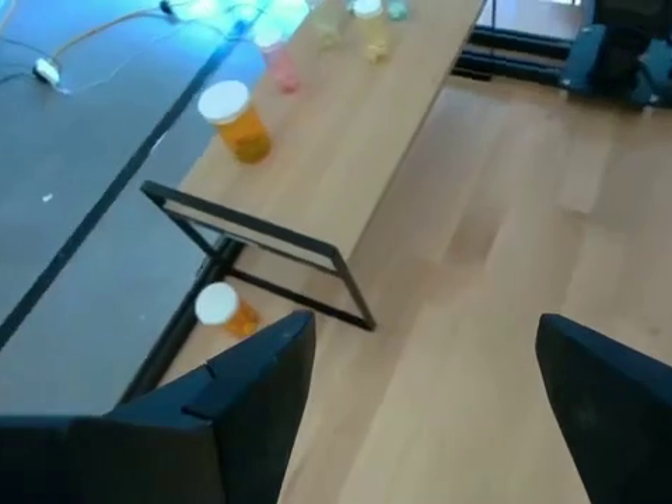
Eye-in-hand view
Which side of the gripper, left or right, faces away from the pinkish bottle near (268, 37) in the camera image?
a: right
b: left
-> a
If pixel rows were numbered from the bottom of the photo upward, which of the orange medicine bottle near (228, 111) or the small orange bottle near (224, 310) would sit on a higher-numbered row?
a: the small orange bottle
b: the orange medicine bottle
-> b
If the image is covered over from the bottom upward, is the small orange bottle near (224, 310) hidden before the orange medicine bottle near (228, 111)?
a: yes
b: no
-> a
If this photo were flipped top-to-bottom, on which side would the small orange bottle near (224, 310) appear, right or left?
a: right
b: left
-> b
